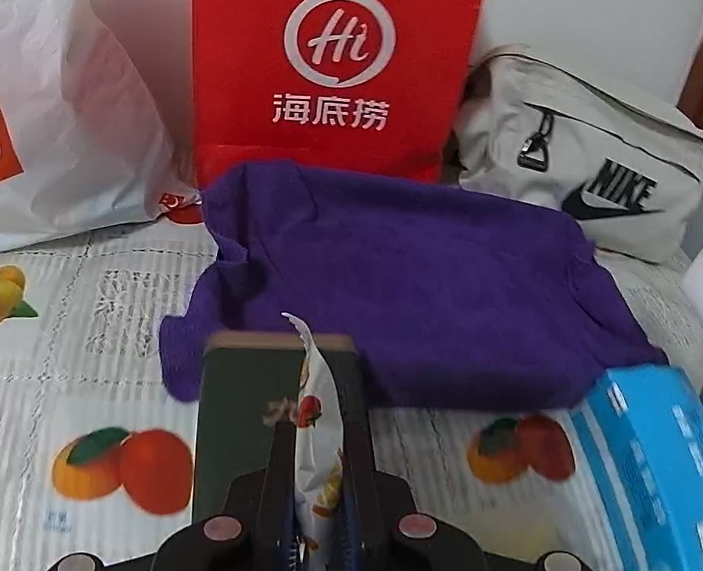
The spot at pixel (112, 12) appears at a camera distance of 35.5 cm.
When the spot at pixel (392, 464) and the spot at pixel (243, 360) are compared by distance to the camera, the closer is the spot at pixel (243, 360).
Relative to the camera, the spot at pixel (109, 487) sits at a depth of 21.3 cm.
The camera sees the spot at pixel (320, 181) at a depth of 40.7 cm.
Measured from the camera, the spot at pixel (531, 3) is 45.7 cm away.
